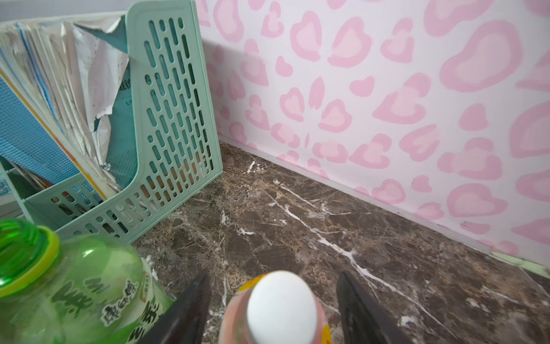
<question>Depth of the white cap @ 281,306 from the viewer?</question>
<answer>Looks like 7.9 cm.</answer>
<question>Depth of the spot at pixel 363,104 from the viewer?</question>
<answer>Looks like 33.2 cm.</answer>
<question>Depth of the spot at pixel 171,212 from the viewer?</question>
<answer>Looks like 35.1 cm.</answer>
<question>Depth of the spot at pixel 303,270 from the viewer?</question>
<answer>Looks like 29.3 cm.</answer>
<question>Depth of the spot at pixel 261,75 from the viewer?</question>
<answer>Looks like 39.4 cm.</answer>
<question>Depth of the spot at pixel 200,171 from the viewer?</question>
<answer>Looks like 37.1 cm.</answer>
